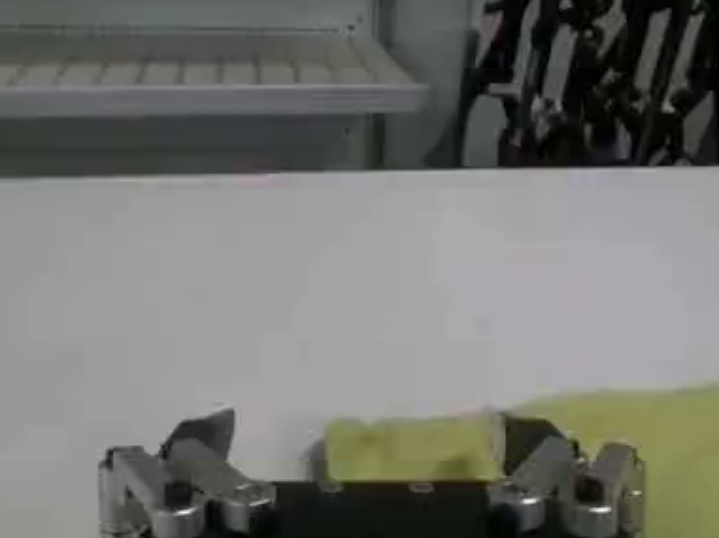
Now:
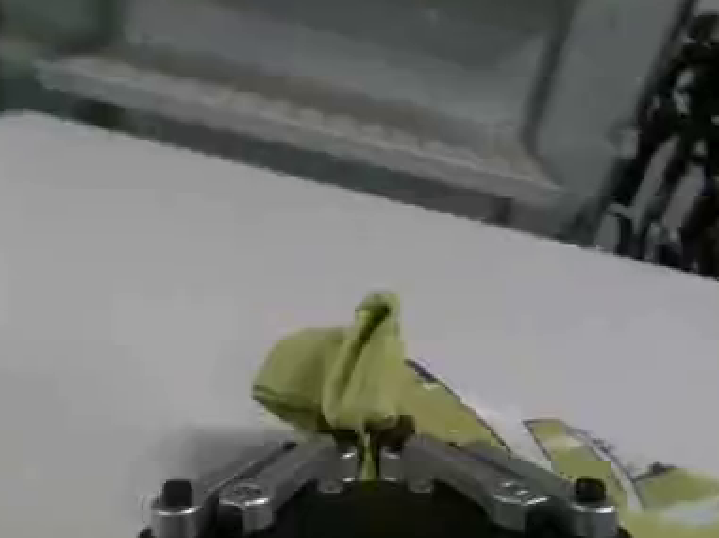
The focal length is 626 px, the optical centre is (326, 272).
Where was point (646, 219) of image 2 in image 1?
[527, 94]
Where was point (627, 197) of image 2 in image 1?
[506, 73]
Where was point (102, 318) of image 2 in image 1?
out of view
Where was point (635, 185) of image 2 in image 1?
[510, 58]
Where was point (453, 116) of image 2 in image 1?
[298, 28]
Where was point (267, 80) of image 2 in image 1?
[68, 40]
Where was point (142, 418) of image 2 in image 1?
out of view
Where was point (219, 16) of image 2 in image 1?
out of view
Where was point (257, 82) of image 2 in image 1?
[55, 45]
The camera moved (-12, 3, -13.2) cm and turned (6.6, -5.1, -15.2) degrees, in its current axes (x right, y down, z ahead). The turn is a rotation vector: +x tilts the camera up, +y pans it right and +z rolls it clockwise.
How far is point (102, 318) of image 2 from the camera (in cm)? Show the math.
In image 1: out of view, so can't triangulate
Depth by eye ≈ 32.3 cm
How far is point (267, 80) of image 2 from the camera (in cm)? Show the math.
In image 1: (68, 40)
Lens distortion: small
With the camera's turn undone = (68, 40) rotated by (-6.6, 5.1, 15.2) degrees = (194, 76)
Shift in x = 194 − 267 = -73 px
Pixels from centre = 194 − 326 = -132 px
Depth = (focal length × move right − pixels from centre × move ahead) ÷ shift = (626 × (-12) − (-132) × (-13.2)) ÷ (-73) = (-7512 − 1742.4) ÷ (-73) = -9254.4 ÷ (-73) = 126.8 cm
